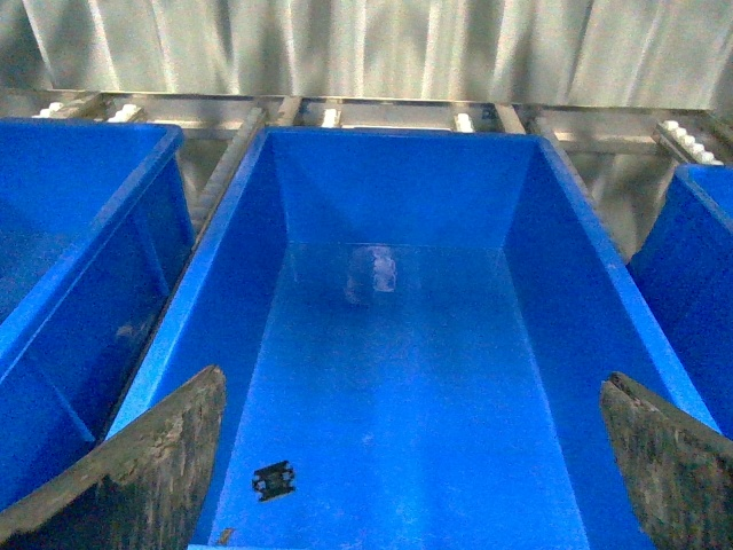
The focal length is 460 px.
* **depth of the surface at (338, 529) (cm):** 37
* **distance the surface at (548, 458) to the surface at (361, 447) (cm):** 17
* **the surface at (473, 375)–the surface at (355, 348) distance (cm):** 13
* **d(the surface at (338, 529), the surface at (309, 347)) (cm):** 21
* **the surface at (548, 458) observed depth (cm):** 41
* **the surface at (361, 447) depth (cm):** 43
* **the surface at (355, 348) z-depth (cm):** 52
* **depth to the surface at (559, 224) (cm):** 48
